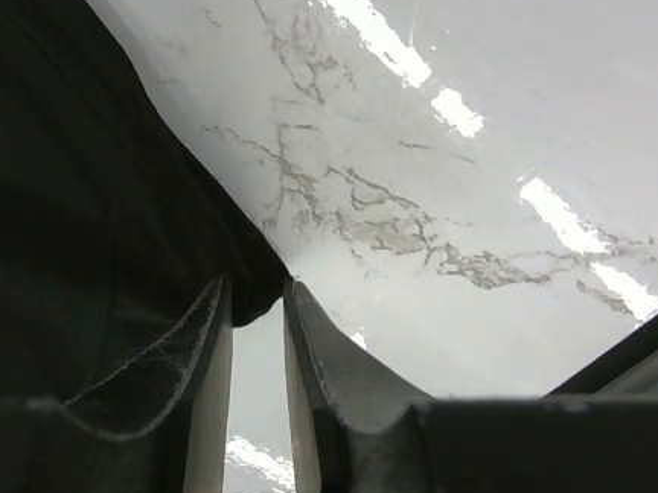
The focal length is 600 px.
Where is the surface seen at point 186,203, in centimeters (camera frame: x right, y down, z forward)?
(-3.6, -1.1, 14.5)

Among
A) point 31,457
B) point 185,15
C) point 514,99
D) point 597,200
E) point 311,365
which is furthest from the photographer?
point 597,200

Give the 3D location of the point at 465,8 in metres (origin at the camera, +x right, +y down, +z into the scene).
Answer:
(0.031, -0.054, 0.135)

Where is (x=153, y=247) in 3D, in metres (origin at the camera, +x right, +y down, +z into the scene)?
(-0.045, 0.000, 0.149)

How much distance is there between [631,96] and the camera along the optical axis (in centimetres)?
15.5

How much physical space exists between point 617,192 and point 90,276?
5.63 inches

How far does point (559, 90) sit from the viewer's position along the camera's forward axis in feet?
0.493

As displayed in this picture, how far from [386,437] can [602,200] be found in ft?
0.489

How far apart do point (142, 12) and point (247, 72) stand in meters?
0.026

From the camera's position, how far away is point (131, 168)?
0.137 meters

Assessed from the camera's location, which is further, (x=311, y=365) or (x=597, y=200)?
(x=597, y=200)

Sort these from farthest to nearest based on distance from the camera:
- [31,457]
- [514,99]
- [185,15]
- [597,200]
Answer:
[597,200], [514,99], [185,15], [31,457]

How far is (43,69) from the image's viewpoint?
0.398 ft

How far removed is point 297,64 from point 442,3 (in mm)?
35

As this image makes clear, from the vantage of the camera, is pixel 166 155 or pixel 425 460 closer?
pixel 425 460

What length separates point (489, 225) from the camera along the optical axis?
0.550 ft

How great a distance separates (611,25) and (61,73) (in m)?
0.127

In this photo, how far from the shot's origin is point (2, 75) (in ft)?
0.395

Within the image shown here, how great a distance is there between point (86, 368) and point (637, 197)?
160 millimetres

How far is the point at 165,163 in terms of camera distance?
139mm

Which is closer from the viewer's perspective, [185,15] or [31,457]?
[31,457]

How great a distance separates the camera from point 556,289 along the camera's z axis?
0.603ft

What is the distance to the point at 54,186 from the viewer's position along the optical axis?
13.5cm
